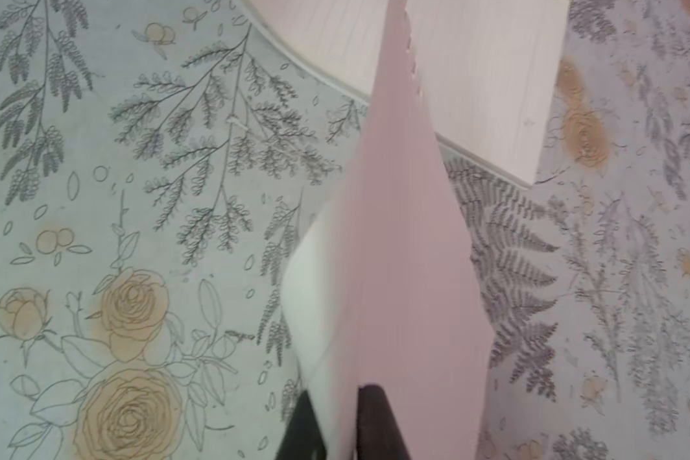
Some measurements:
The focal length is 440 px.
- finger alignment to the white notebook located at (486,8) (centimetres): right: 10; up: 4
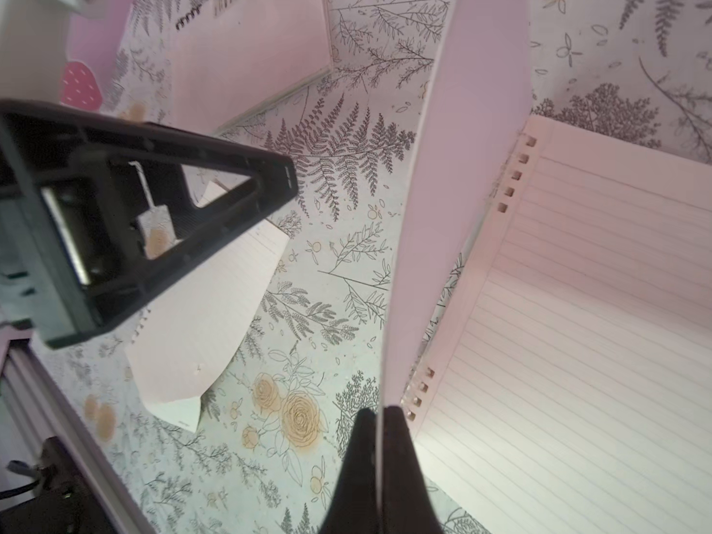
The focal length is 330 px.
- finger alignment to the pink notebook located at (252,43) (centimetres): left: 14; up: 11
